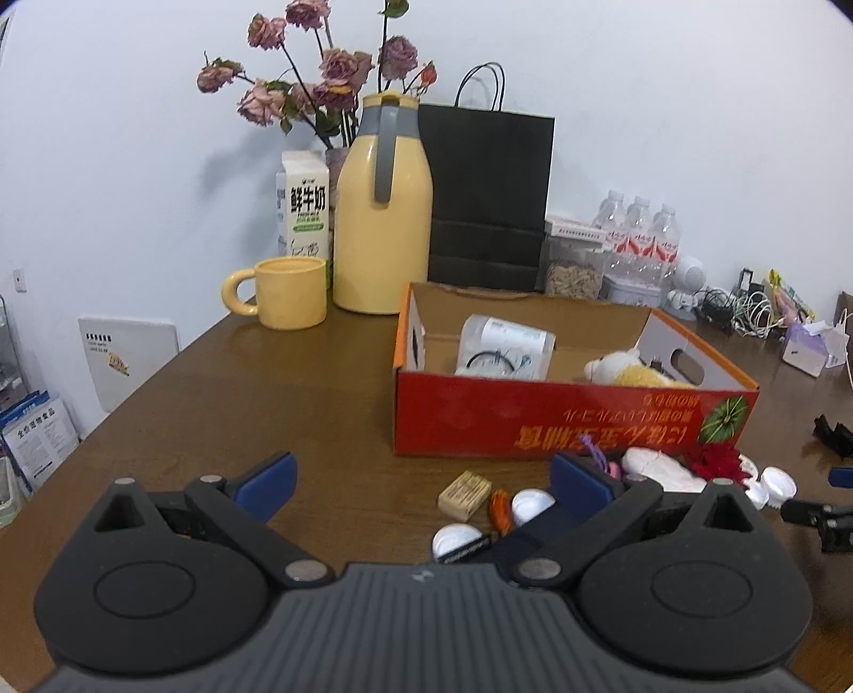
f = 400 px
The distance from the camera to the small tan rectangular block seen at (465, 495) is 23.7 cm.
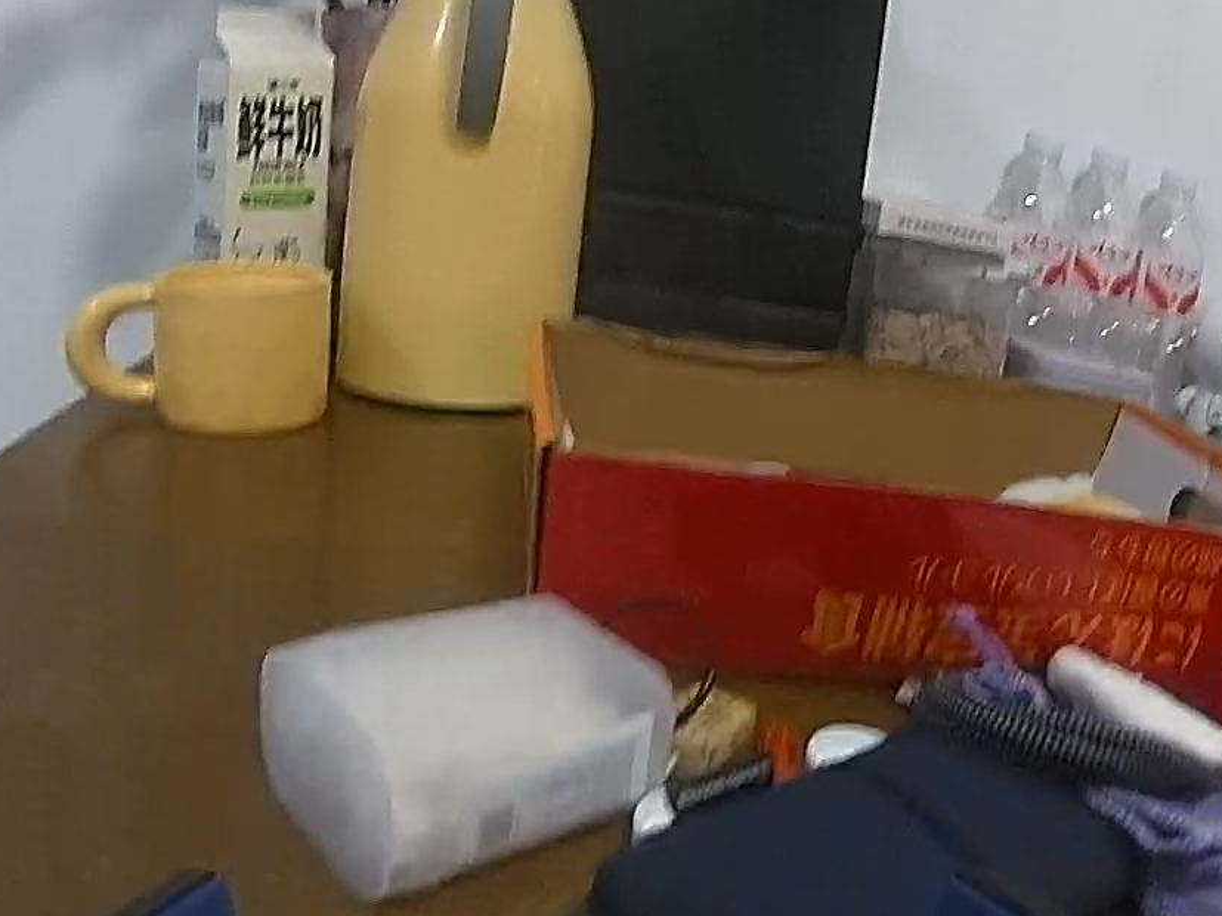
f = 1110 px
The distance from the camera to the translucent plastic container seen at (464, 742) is 23.9 cm.
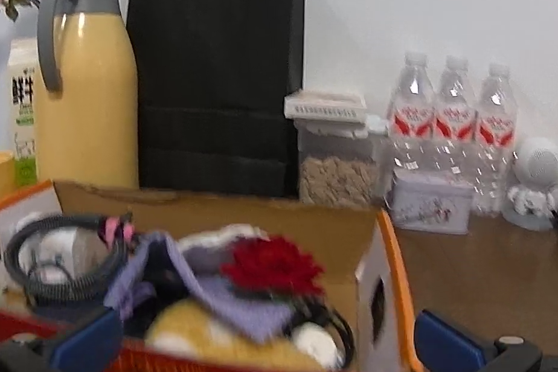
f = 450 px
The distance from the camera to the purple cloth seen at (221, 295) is 23.9 cm.
